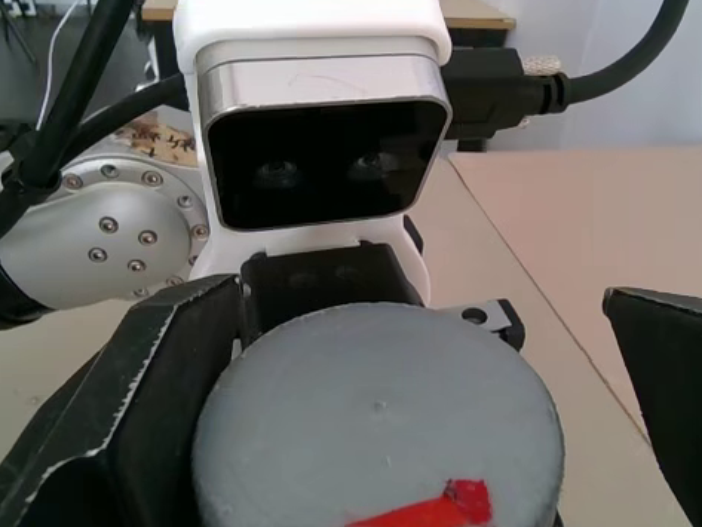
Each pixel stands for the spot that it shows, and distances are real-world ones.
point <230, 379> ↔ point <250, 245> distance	7 centimetres
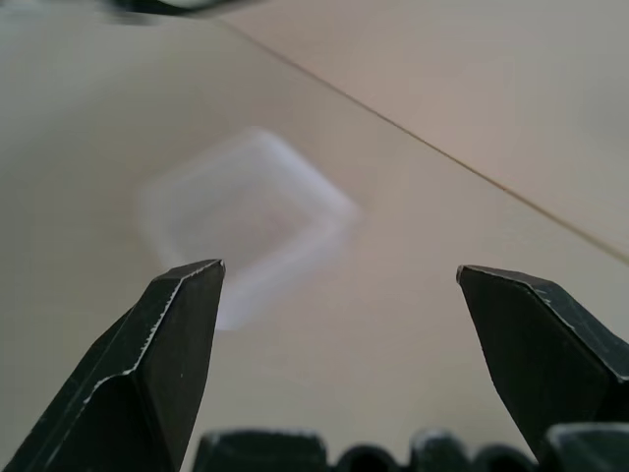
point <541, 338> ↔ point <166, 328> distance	7 centimetres
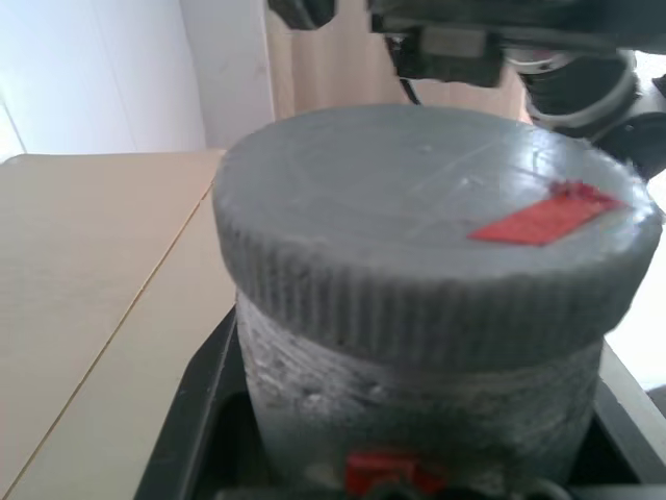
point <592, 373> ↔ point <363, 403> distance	3 centimetres
